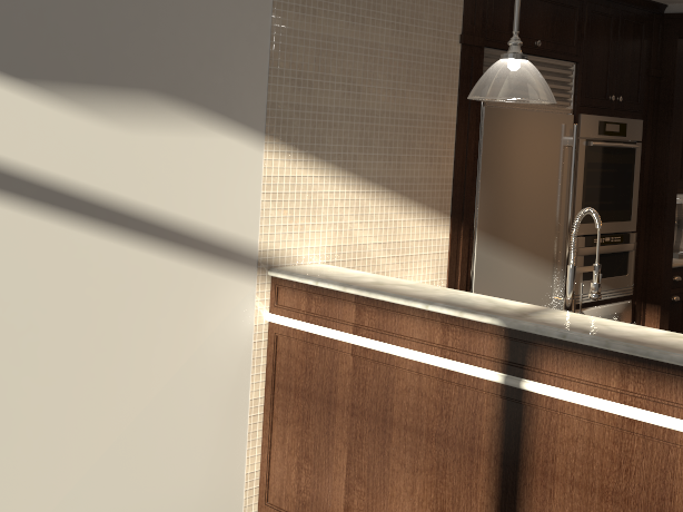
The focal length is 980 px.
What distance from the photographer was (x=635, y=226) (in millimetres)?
6227

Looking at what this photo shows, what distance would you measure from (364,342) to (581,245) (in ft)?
8.12

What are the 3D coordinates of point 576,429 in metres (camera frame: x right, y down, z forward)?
(0.72, 0.53, 3.10)

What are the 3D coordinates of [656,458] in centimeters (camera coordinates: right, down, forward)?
(91, 58, 293)

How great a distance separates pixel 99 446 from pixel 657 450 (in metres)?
1.87

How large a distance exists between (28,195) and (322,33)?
1465 mm

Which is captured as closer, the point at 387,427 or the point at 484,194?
the point at 387,427

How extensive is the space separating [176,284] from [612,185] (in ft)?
10.7

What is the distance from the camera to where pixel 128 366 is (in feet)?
11.7

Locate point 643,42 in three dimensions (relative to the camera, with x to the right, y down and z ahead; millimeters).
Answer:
(1890, -1330, 6058)

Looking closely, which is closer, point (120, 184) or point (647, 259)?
point (120, 184)

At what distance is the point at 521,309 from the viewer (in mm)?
3396

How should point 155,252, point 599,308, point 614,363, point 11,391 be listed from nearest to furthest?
point 614,363, point 11,391, point 155,252, point 599,308

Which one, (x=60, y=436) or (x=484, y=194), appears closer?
(x=60, y=436)

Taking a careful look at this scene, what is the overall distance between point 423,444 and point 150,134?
146cm

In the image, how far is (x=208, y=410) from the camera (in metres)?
3.88

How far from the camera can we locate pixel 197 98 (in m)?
3.62

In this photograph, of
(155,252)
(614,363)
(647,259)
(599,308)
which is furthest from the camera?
(647,259)

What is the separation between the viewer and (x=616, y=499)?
119 inches

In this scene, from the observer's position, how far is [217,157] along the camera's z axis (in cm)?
373

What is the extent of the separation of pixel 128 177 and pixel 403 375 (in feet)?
3.95

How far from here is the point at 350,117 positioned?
4230mm

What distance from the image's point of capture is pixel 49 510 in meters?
3.42
